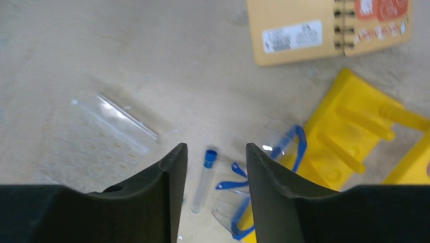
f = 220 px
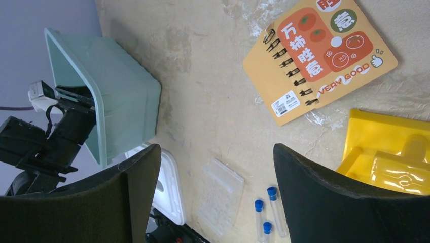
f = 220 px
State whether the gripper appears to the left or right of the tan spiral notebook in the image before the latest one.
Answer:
Left
